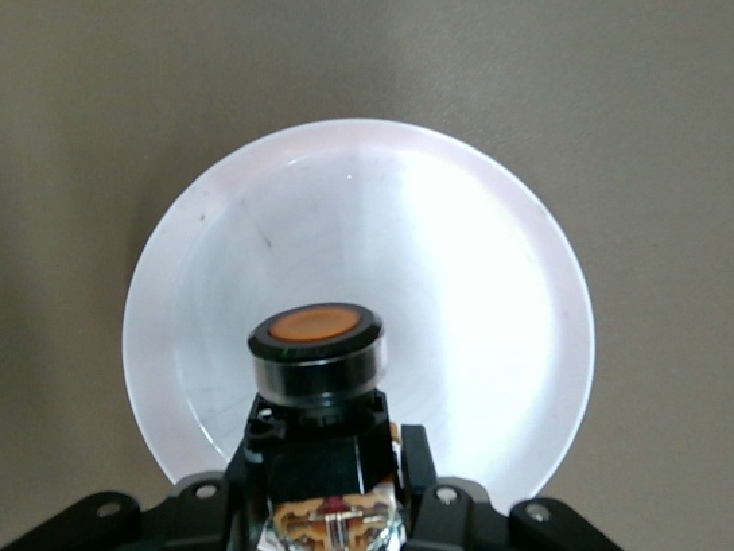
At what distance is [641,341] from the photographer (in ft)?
0.739

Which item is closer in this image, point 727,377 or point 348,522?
point 348,522

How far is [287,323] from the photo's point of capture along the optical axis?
0.485ft

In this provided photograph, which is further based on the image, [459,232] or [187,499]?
[459,232]

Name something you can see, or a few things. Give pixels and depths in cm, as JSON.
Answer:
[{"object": "pink plate", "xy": [482, 291], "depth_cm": 21.4}, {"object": "orange switch", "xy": [319, 391], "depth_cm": 12.9}]

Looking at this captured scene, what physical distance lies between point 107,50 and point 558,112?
0.181 metres

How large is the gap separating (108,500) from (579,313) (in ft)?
0.563

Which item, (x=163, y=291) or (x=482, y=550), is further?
(x=163, y=291)

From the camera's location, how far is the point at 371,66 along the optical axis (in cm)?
20.4

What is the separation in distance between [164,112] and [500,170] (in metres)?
0.134

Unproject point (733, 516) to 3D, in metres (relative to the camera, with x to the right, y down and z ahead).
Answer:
(0.171, 0.113, 0.241)

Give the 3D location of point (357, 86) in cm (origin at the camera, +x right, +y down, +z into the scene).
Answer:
(-0.4, -7.5, 20.6)

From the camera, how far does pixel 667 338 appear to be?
8.86 inches

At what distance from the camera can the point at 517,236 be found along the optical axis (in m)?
0.206

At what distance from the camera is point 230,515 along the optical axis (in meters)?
0.113

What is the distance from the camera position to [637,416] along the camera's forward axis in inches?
9.12

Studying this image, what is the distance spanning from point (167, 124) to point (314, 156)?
0.061 meters

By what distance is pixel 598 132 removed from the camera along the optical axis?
0.209 m
